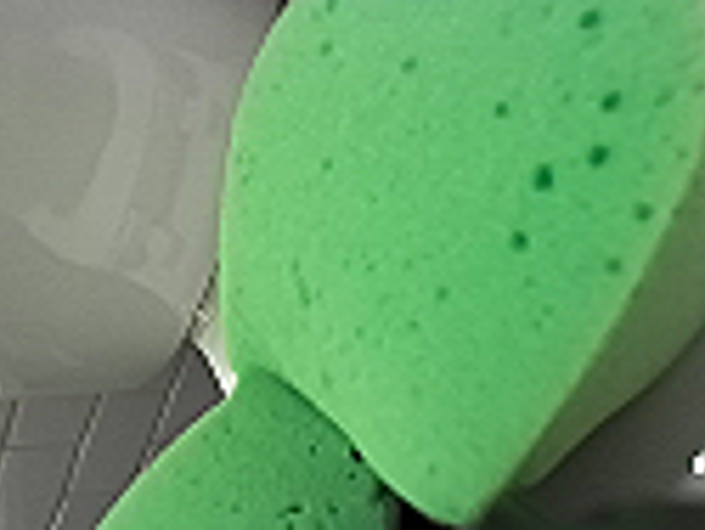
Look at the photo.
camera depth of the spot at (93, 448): 58.2 cm
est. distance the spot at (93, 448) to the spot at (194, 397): 12.8 cm
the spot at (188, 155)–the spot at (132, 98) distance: 4.3 cm
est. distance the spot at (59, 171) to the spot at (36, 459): 44.6 cm
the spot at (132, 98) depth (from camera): 26.5 cm
